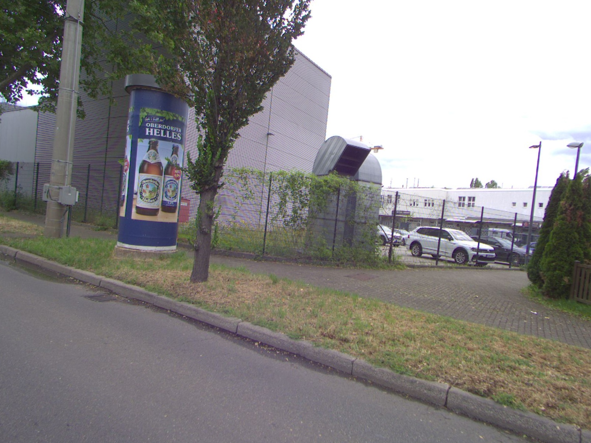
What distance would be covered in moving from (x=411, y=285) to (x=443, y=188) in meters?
74.9

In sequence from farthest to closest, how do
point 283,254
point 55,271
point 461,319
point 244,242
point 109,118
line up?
1. point 109,118
2. point 244,242
3. point 283,254
4. point 55,271
5. point 461,319

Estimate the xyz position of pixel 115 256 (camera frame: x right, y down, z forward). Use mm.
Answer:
(-4245, 807, 8850)

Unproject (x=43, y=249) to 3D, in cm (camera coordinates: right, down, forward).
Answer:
(-587, 64, 883)

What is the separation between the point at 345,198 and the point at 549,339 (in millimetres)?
7452

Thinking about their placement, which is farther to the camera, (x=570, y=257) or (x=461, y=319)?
(x=570, y=257)

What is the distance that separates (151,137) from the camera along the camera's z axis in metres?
8.71

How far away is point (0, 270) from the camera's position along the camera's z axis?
24.8ft

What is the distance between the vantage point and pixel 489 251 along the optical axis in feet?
51.9

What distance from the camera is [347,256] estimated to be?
12233mm

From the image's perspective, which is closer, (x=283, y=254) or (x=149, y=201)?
(x=149, y=201)

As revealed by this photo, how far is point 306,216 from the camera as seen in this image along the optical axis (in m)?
11.6

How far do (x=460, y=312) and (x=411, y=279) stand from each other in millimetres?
3739

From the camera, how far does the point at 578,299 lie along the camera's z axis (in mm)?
8693

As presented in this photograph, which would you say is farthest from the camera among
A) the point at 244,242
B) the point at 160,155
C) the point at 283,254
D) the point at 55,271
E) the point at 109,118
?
the point at 109,118

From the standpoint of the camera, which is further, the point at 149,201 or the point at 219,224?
the point at 149,201

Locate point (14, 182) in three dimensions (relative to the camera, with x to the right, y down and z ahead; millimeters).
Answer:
(-15509, -2027, 21085)

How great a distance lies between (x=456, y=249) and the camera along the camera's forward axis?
48.0 ft

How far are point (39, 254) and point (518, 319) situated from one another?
34.4ft

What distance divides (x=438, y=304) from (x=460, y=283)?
4044 mm

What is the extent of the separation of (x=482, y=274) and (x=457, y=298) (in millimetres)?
6263

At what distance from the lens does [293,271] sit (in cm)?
1020

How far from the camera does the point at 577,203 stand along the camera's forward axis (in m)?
9.16
